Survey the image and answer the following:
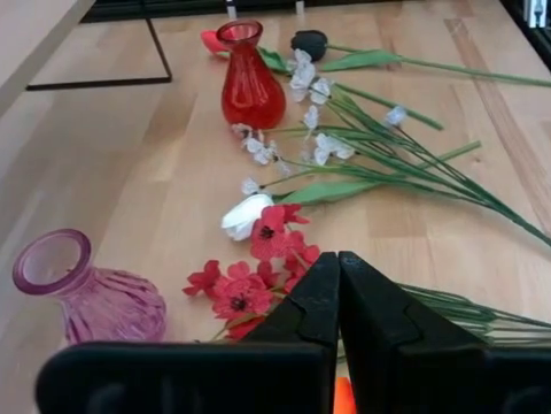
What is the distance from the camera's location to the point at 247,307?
246mm

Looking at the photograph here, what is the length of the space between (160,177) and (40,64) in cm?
14.2

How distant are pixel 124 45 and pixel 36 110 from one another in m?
0.167

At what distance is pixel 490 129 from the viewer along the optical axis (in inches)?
14.68

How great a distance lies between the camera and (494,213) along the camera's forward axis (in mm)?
310

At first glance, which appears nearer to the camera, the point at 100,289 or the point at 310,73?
the point at 100,289

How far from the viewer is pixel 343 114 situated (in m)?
0.412

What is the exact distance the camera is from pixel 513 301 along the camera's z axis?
0.856 feet

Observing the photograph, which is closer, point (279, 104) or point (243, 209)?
point (243, 209)

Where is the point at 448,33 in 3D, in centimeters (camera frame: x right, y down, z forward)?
(23.7, -23.7, 49.7)

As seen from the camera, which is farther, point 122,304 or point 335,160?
point 335,160

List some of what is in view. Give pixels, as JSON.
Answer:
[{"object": "red blooms", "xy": [257, 265]}]

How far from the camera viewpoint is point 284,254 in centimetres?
26.8

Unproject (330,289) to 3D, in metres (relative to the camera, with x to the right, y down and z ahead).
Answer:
(0.012, 0.018, 0.081)

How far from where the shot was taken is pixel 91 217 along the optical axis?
36.0 centimetres

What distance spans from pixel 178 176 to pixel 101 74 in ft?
0.832

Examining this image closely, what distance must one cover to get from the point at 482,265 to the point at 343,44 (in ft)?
1.176

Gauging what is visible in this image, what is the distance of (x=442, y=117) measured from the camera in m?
0.391
